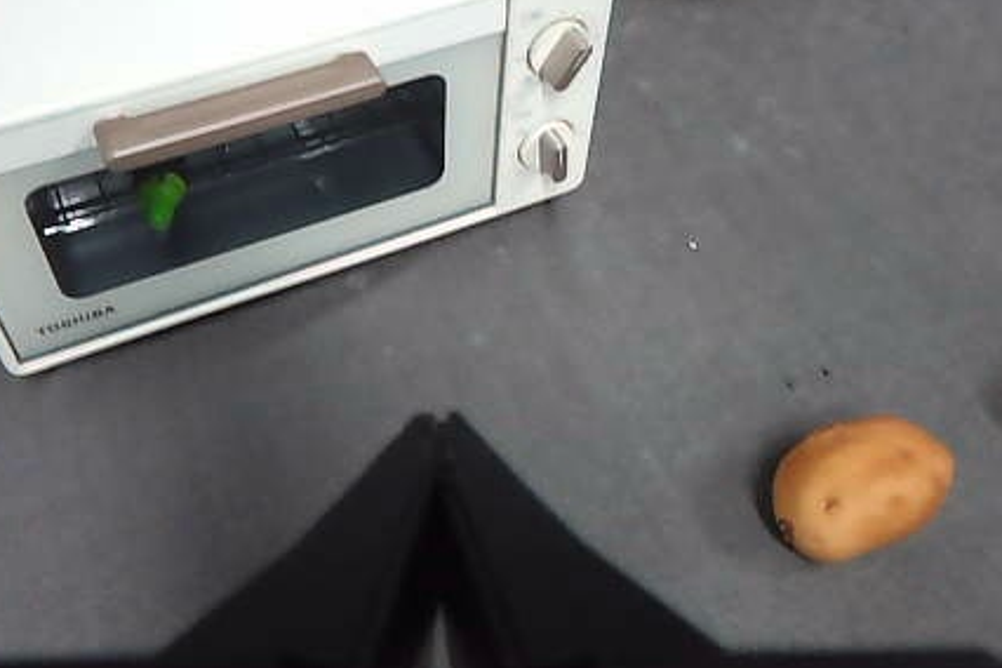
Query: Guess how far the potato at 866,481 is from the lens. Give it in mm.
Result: 519 mm
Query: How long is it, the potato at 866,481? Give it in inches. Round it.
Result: 4 in
